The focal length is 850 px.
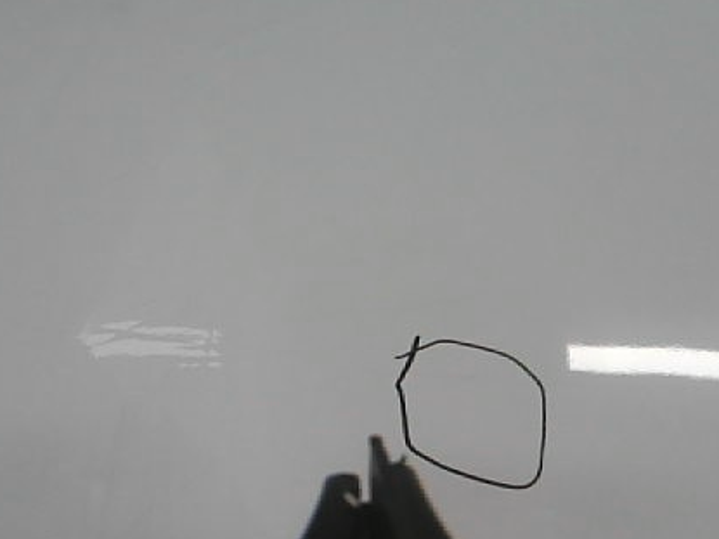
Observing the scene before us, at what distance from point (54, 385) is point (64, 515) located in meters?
0.069

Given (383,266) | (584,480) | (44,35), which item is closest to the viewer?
(584,480)

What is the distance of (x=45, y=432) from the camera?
1.507 ft

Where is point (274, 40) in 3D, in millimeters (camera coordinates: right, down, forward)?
(-46, -125, 472)

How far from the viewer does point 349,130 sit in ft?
1.467

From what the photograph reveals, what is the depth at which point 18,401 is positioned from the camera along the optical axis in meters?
0.469

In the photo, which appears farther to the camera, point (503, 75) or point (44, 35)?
point (44, 35)

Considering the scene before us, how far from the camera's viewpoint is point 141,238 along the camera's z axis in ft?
1.539

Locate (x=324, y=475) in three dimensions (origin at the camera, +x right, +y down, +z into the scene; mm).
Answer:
(-17, 99, 406)

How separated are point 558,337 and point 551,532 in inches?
3.41

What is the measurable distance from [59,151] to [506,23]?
0.260m

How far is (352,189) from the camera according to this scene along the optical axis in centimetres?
43.9

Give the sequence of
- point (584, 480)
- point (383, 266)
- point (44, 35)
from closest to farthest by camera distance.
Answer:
1. point (584, 480)
2. point (383, 266)
3. point (44, 35)

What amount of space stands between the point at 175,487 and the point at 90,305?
11.3 cm

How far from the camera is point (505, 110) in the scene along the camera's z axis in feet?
1.392

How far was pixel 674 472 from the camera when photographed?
14.24 inches

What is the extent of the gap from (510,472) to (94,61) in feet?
1.081

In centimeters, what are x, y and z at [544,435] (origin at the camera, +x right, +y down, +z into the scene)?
(8.3, 7.5, 38.1)

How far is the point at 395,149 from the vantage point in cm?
43.7

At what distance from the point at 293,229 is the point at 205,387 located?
0.306ft

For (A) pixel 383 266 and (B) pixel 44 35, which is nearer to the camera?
(A) pixel 383 266

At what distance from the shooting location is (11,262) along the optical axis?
1.607ft

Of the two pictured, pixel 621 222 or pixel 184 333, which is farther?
pixel 184 333
